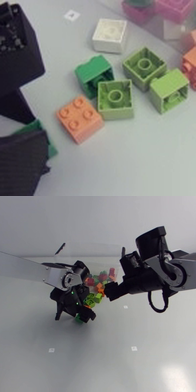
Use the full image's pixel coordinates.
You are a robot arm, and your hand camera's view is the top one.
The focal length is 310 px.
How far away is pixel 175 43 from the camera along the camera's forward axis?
31.1cm

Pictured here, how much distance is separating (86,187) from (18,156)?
189mm

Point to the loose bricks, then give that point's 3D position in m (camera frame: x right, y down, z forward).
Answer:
(145, 78), at (0.045, -0.018, 0.284)

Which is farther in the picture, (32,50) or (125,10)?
(125,10)

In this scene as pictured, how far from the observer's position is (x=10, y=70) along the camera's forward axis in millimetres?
176

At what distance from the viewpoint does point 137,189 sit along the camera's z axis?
255 mm

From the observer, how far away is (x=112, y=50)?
32.7 centimetres

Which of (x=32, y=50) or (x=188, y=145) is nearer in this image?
(x=32, y=50)

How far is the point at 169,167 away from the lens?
10.22 inches

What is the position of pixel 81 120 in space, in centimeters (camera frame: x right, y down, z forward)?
(-1.5, 2.0, 27.7)

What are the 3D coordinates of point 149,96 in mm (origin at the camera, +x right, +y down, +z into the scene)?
(51, -2, 300)

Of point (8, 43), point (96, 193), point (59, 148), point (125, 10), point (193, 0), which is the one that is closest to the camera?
point (8, 43)

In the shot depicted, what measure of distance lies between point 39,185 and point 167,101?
142mm

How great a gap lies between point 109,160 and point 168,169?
0.05 m

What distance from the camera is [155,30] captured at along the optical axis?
323mm

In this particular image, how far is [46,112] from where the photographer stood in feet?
1.02

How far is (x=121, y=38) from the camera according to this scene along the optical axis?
315mm

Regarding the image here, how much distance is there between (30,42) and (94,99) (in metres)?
0.14
